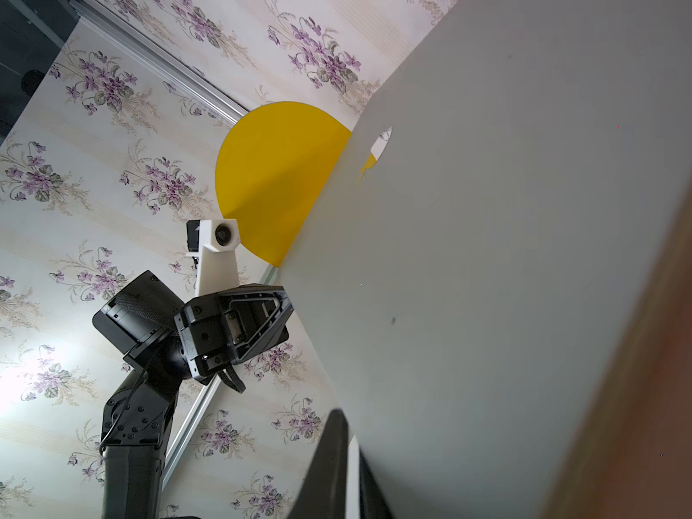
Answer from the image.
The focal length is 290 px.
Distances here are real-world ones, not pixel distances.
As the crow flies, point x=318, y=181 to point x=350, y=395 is 0.338 metres.
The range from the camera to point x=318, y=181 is 0.393 metres.
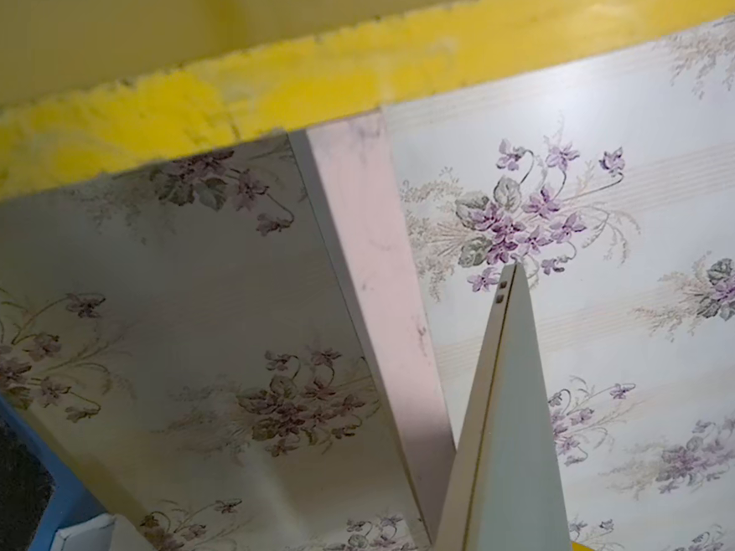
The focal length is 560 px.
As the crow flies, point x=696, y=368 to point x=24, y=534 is 0.539 metres.
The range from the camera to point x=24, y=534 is 0.335 metres.
